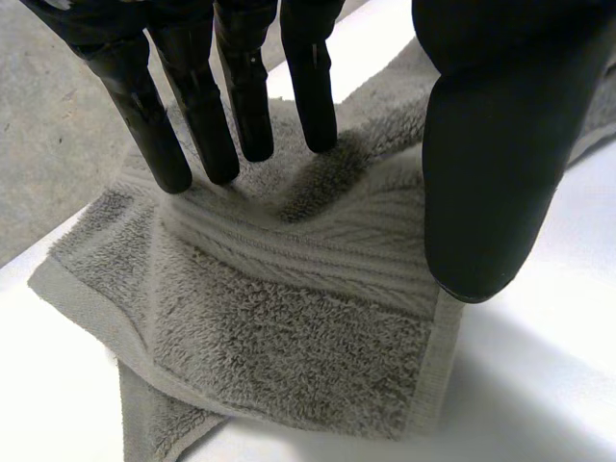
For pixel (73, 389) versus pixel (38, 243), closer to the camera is pixel (73, 389).
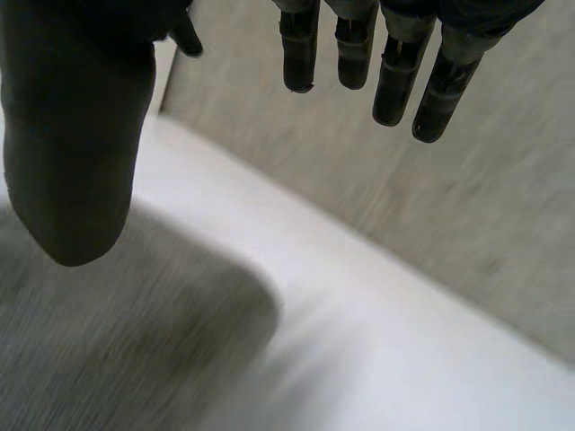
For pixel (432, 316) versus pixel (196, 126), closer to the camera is pixel (432, 316).
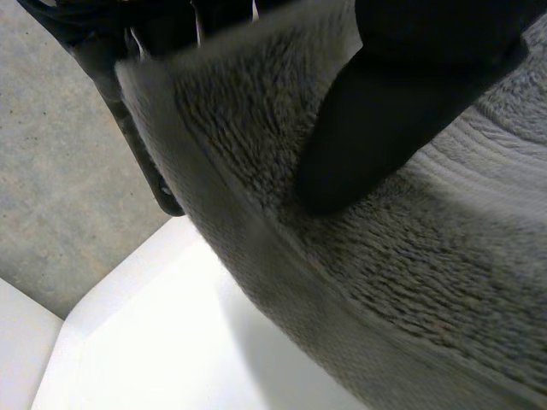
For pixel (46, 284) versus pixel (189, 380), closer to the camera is pixel (189, 380).
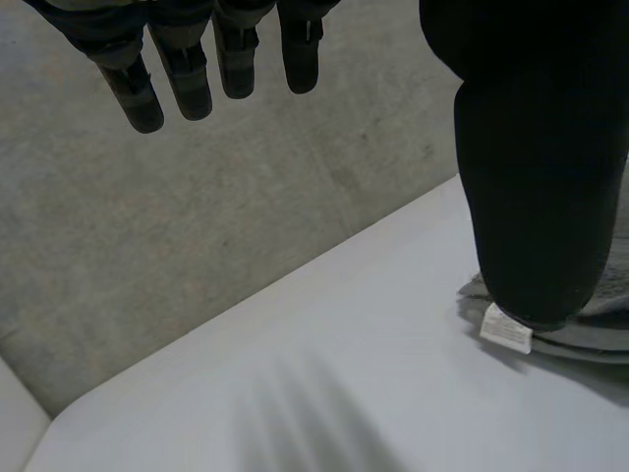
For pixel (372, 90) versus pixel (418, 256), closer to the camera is pixel (418, 256).
